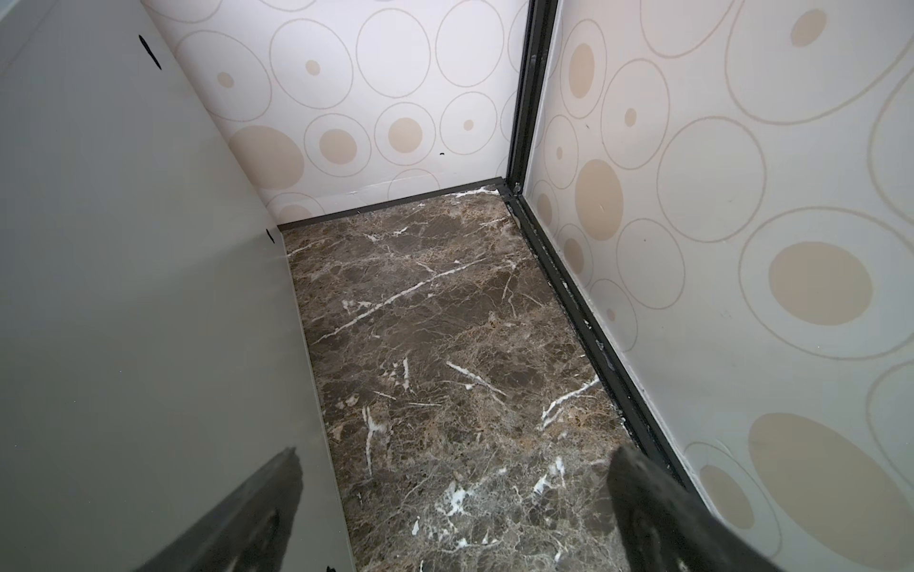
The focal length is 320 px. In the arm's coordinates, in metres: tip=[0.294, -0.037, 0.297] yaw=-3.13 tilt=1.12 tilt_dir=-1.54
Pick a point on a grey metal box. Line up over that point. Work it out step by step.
Grey metal box: at (123, 247)
Where the gripper would land: (462, 519)
Error right in the image ~ -0.196 m
Error up in the image ~ 0.113 m
Image right, in the arm's axes = (cos(yaw), sin(yaw)) = (cos(-3.13), sin(-3.13)) = (-1.000, -0.012)
Image up, in the arm's axes = (-sin(yaw), cos(yaw)) = (0.012, -1.000)
Move = error right * image right + error up * image up = -0.196 * (-1.000, -0.012) + 0.113 * (0.012, -1.000) = (0.197, -0.111) m
Goal = tip + move = (0.294, -0.037) + (0.197, -0.111) = (0.491, -0.148) m
Length of the move = sqrt(0.197**2 + (-0.111)**2) = 0.226 m
Lined up to begin with (within 0.02 m)? 0.226 >= 0.02, so no
